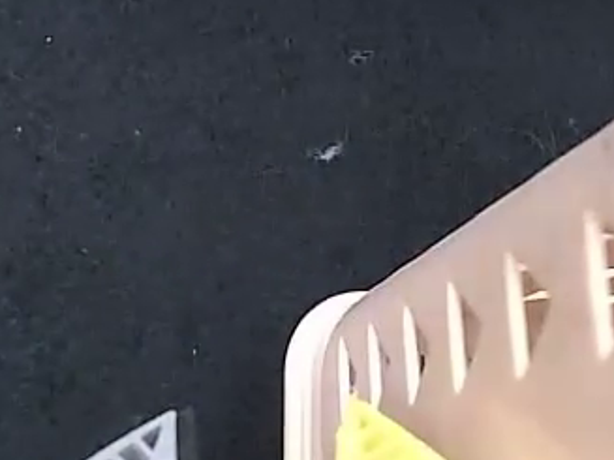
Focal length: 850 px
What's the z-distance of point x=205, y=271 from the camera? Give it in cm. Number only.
21.0
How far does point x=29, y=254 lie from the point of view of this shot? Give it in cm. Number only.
20.2
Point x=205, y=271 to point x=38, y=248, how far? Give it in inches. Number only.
1.6
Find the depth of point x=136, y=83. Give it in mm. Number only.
226
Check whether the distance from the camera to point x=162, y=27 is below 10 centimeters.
no
